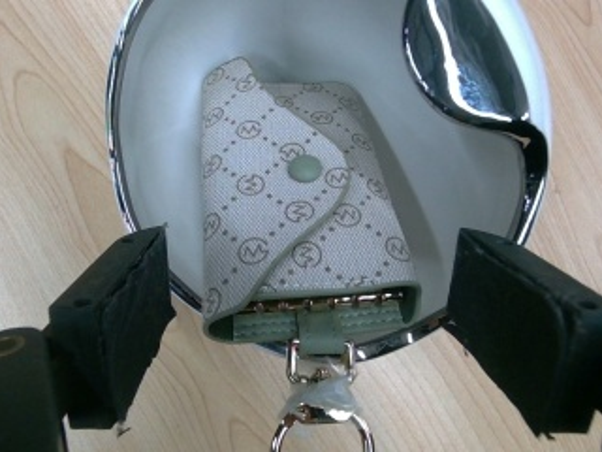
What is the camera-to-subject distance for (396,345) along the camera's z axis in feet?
0.392

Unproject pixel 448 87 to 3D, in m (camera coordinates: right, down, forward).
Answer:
(0.033, -0.031, 0.094)

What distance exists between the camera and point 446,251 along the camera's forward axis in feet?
0.413

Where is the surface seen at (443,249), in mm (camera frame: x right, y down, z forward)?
(43, 7, 128)

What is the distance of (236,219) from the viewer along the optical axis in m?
0.117

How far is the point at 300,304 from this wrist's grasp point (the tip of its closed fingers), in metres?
0.015

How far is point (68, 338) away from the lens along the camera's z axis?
63 millimetres

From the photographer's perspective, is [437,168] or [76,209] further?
[76,209]

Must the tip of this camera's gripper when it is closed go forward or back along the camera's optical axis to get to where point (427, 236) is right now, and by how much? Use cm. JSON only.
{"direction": "forward", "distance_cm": 1.9}

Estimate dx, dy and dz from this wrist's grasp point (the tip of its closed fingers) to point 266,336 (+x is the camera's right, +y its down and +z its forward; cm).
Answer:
(-1.1, 2.4, 0.6)

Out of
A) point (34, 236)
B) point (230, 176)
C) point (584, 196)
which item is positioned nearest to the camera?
point (230, 176)

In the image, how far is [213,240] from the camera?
115 millimetres

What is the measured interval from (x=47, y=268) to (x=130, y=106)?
0.104 metres

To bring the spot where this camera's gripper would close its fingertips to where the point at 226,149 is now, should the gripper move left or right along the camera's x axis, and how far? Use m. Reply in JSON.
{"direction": "left", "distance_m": 0.026}

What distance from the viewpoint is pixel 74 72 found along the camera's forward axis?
0.187 metres

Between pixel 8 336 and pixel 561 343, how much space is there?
0.090 metres

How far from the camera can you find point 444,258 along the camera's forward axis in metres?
0.124

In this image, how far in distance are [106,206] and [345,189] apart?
124 millimetres

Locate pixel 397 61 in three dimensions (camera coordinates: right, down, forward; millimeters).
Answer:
(35, -59, 149)

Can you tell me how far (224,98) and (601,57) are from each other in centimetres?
21.9

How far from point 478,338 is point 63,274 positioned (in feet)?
0.585

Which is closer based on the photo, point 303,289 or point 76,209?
point 303,289

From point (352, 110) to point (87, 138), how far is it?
0.410 ft

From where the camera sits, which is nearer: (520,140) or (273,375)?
(520,140)

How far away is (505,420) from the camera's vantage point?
0.746 feet

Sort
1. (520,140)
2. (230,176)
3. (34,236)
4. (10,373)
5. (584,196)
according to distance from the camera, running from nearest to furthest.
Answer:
1. (10,373)
2. (520,140)
3. (230,176)
4. (34,236)
5. (584,196)

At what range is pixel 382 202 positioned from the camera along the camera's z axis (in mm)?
130
